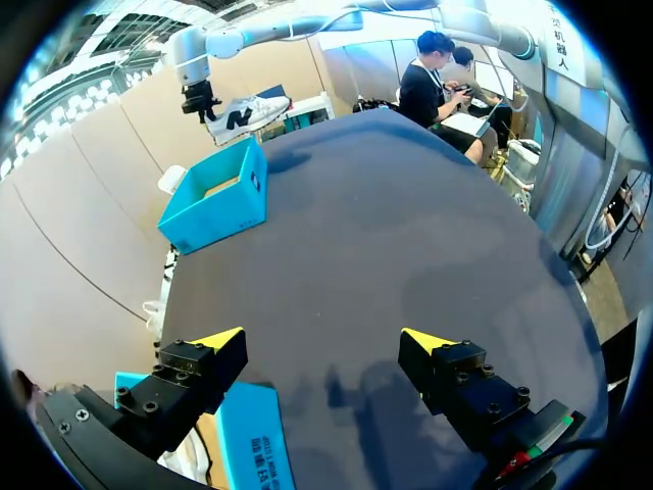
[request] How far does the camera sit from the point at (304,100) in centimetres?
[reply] 174 centimetres.
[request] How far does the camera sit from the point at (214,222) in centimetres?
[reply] 52 centimetres.
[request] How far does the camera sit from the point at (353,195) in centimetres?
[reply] 53 centimetres.
